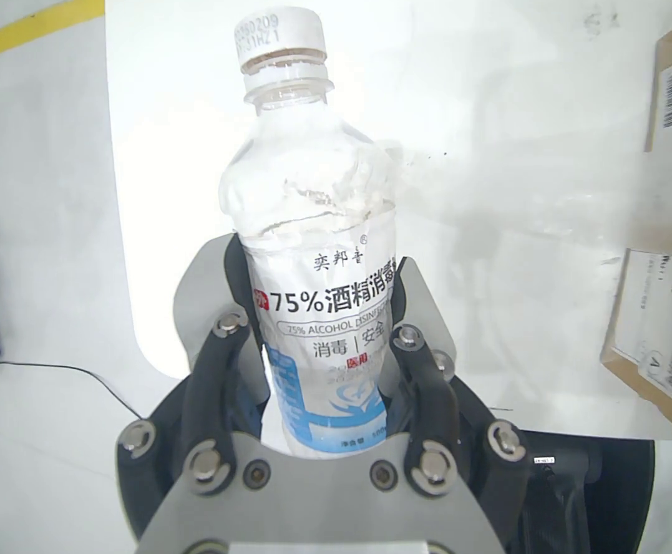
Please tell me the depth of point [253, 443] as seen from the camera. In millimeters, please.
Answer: That's 64 mm.
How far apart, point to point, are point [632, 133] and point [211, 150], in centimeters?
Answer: I'd say 32.0 cm.
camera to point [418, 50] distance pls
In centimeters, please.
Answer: It's about 20.6 cm away.
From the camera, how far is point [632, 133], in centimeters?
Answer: It's 19.4 cm away.
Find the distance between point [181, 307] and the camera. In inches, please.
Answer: About 4.0 in from the camera.
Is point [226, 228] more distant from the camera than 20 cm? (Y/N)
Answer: Y
